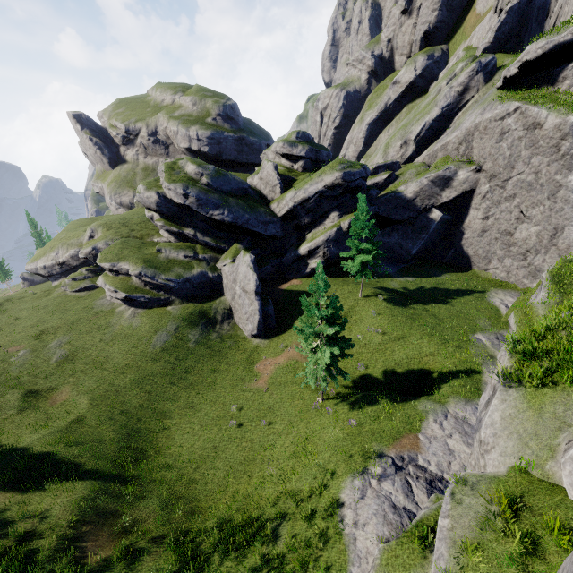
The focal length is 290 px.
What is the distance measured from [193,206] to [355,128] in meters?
45.3

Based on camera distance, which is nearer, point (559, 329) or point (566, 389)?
point (566, 389)

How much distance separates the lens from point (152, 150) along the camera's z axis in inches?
2260

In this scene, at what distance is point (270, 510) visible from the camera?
14.9 meters

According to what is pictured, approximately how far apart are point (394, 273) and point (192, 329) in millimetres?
25401

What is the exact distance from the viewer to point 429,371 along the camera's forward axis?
22.1 metres

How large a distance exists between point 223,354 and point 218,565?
18139 mm

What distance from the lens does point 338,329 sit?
1731cm

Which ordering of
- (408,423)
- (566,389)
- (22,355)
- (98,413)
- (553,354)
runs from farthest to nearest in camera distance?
(22,355)
(98,413)
(408,423)
(553,354)
(566,389)

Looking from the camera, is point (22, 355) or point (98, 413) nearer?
point (98, 413)

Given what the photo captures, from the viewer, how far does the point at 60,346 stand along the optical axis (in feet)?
94.6

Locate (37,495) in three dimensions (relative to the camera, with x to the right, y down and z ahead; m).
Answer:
(-14.21, 11.91, 16.33)

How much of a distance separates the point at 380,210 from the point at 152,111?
52.1 meters

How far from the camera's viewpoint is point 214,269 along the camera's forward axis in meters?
35.6

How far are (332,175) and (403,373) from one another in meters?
21.5

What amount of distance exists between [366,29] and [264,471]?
10220 cm

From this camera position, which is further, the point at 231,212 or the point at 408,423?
the point at 231,212

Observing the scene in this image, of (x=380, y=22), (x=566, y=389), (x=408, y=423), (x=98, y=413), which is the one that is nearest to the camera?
(x=566, y=389)

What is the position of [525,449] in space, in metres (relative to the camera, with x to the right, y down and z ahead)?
(7.98, 5.47, 9.59)

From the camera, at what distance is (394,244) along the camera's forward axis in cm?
3881

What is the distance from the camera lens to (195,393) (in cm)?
2553

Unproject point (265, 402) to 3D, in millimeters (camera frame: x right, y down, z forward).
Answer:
(-1727, 9516, 23516)

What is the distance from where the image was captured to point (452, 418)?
16578mm
